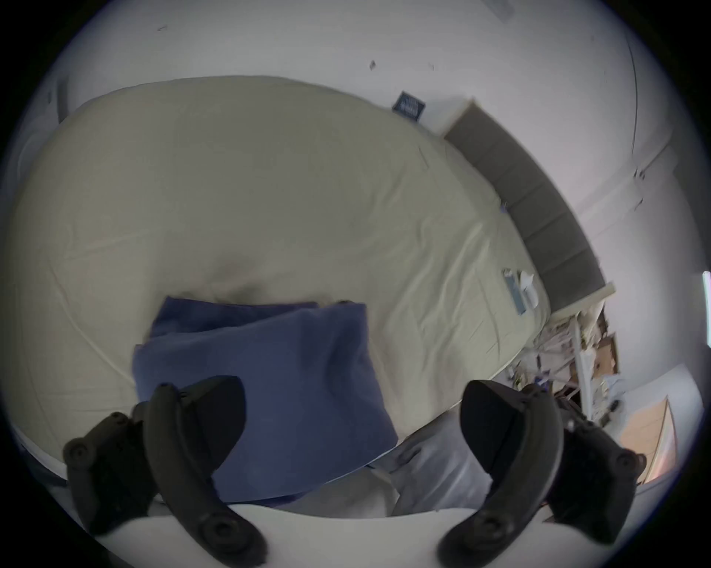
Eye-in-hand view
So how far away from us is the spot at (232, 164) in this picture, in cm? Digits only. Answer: 26
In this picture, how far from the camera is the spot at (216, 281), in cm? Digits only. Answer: 19
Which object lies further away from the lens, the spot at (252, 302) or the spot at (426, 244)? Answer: spot at (426, 244)
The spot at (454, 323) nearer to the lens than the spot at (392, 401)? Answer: no
